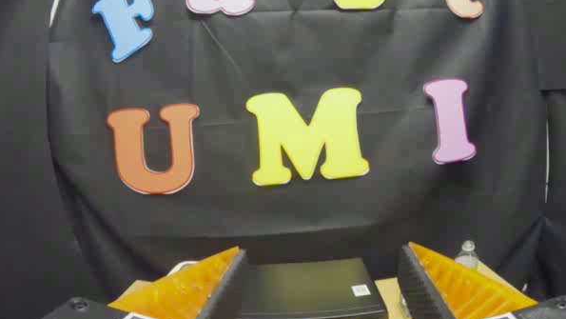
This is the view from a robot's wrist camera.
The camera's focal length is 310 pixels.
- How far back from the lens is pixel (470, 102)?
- 34.7 inches
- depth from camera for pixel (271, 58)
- 36.6 inches
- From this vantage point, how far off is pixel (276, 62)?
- 36.6 inches
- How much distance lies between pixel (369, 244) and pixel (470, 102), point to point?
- 24.6 inches
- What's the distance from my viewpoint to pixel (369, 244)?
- 34.8 inches
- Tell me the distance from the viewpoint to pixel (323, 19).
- 36.6 inches
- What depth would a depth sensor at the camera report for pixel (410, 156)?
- 35.3 inches
